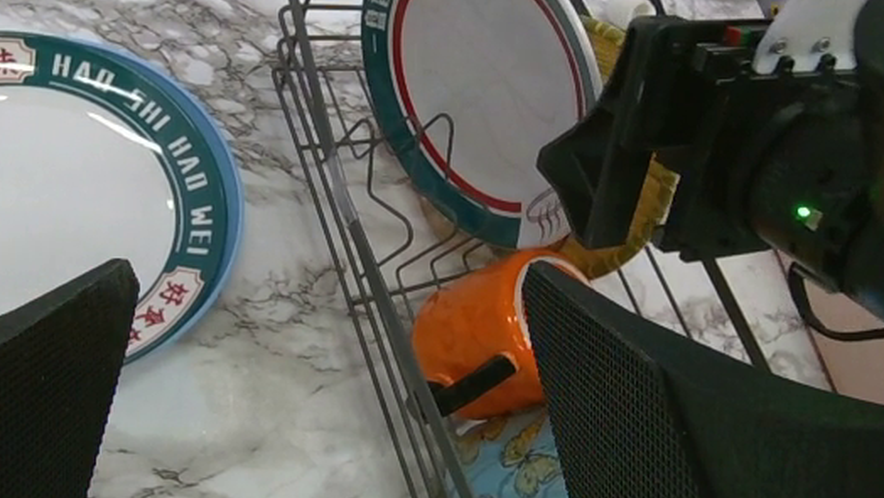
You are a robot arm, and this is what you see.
Would you say the rack at pixel column 388, row 252 or the green-rimmed white plate at pixel column 478, row 53 is farther from the gripper's fingertips?
The rack

The green-rimmed white plate at pixel column 478, row 53 doesn't move. Which direction in the frame, up or down, does the blue mug at pixel column 508, row 453 have to travel to reach it?
Up

is the blue mug at pixel column 508, row 453 down or up from the orange mug at pixel column 471, row 331 in the photo? one word answer
Down

gripper needs to line up with the orange mug at pixel column 471, row 331 — move left or right?
Right

